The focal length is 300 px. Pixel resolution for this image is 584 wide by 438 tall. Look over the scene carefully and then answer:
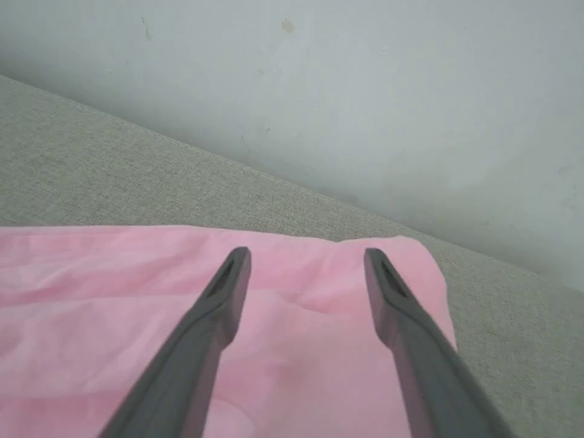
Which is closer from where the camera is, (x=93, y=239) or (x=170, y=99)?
(x=93, y=239)

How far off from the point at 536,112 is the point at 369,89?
14.2cm

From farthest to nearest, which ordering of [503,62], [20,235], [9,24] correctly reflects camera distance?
[9,24] → [503,62] → [20,235]

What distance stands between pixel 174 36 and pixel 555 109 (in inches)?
13.11

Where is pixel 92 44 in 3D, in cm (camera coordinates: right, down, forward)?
(-19.3, -16.8, 30.8)

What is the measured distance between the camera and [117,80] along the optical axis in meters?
0.334

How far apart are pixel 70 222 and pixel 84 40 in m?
0.238

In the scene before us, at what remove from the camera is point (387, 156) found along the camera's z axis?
0.318m

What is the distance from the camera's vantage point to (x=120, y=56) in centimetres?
31.1

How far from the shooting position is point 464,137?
0.918 ft

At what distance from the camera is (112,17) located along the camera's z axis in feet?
0.925

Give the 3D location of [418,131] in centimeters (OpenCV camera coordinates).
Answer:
(12.1, -8.4, 28.8)

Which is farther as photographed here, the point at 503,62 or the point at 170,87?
the point at 170,87

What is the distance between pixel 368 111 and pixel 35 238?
10.43 inches

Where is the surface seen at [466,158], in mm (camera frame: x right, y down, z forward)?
(175, -61, 296)

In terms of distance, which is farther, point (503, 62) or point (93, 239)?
point (503, 62)

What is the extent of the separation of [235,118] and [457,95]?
0.708 ft

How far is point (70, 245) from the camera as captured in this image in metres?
0.157

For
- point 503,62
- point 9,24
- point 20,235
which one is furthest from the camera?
point 9,24

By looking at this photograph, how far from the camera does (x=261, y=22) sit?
0.253 meters

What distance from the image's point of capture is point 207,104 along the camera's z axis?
0.329 metres

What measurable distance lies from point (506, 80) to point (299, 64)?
0.555 ft

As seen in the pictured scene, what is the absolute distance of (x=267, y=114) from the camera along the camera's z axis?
1.045 ft
